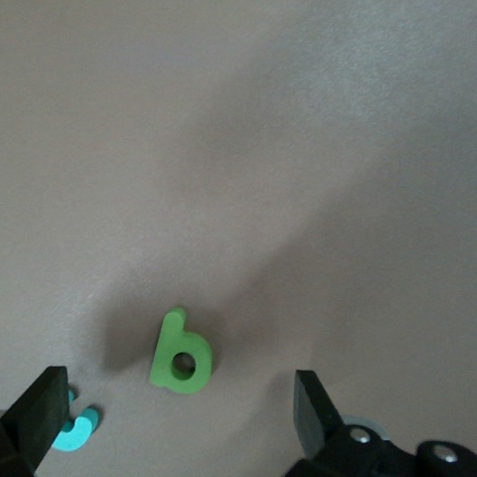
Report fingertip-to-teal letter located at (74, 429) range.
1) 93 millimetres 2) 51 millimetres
2
